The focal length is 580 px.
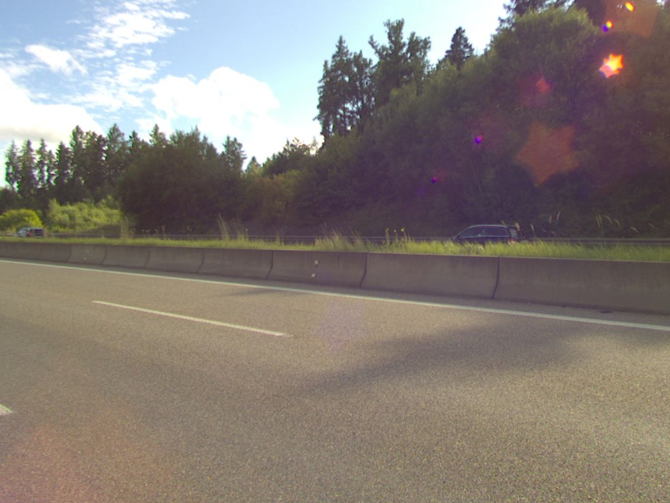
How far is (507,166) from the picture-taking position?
36.0 metres

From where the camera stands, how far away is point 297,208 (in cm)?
4979

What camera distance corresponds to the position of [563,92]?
111 ft

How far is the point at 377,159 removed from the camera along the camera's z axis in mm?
46401

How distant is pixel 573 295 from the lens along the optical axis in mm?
9799

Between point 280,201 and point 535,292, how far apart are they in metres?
45.1

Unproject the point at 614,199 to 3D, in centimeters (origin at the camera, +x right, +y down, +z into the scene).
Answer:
(1502, -271, 2985)

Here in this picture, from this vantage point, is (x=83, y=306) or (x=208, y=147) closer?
(x=83, y=306)

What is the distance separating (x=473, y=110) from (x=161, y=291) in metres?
25.5

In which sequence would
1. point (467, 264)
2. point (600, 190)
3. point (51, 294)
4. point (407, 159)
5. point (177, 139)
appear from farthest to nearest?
1. point (177, 139)
2. point (407, 159)
3. point (600, 190)
4. point (51, 294)
5. point (467, 264)

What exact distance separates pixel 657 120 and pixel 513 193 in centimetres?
859

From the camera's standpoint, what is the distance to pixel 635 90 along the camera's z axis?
29945mm

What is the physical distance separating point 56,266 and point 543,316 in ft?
70.2

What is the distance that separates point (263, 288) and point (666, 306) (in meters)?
8.76

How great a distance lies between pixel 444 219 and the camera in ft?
133

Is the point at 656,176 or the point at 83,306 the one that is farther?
the point at 656,176

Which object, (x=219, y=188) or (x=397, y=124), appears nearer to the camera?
(x=397, y=124)

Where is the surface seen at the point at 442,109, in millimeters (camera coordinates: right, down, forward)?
(7126, -9105, 37273)

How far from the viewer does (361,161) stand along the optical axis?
48.5 metres

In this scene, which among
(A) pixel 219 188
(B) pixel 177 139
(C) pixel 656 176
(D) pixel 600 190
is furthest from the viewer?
(B) pixel 177 139

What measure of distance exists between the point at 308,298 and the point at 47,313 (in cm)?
472

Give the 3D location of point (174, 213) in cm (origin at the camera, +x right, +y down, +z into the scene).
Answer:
(-1856, -438, 6858)

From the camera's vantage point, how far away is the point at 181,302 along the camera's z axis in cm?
1192
